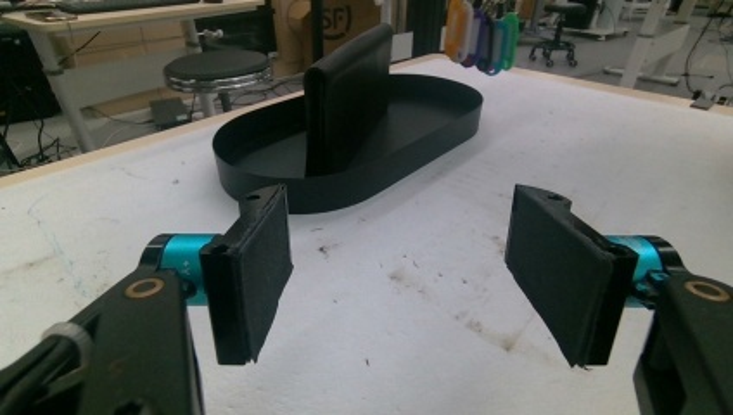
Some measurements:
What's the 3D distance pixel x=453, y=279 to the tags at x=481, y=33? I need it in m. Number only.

0.235

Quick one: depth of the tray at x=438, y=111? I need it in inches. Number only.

17.5

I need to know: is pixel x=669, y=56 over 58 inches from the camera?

yes

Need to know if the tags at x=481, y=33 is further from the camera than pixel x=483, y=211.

yes

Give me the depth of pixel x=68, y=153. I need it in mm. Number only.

1606

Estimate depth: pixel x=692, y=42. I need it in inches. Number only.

109.1

